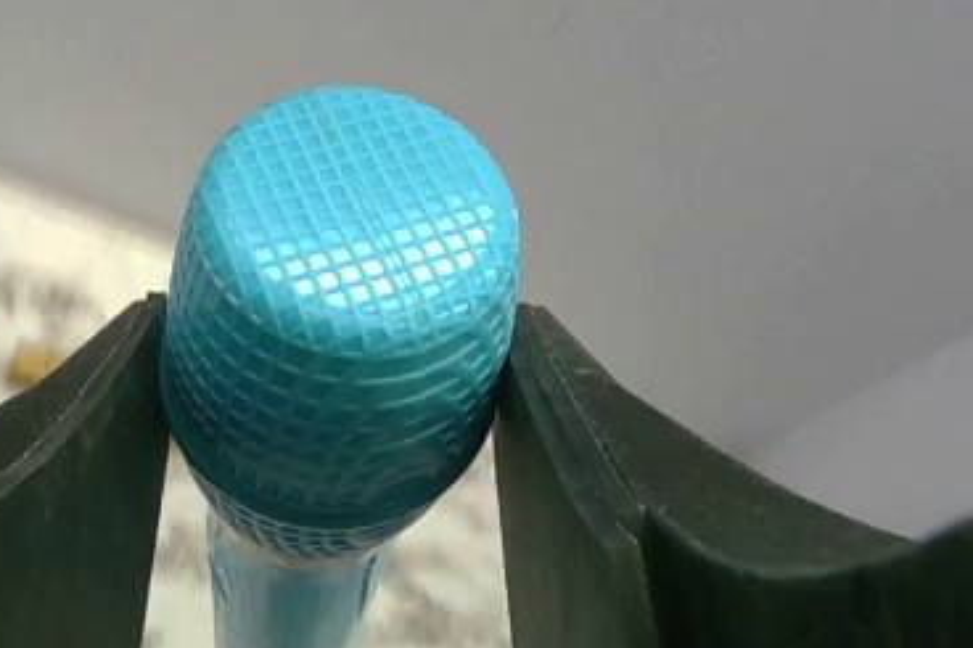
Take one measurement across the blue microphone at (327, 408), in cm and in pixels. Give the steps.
Physical size: about 4.0 cm
Opposite edges: (162, 387), (487, 430)
Size in the image = sqrt((487 - 162)^2 + (430 - 387)^2) = 328 px
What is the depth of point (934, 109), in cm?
73.0
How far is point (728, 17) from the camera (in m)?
0.666
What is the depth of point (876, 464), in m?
0.975
